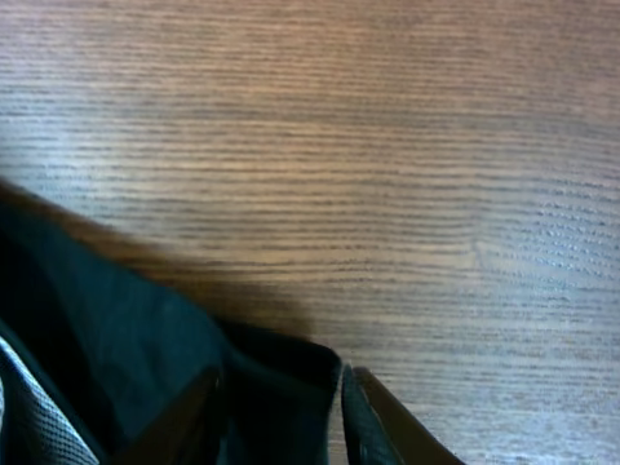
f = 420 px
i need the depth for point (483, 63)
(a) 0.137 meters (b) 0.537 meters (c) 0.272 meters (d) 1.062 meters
a
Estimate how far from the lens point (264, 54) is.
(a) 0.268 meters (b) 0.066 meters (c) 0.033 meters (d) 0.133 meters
d
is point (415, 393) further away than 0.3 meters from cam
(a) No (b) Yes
a
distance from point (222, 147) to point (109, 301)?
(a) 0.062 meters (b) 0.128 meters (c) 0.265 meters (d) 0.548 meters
a
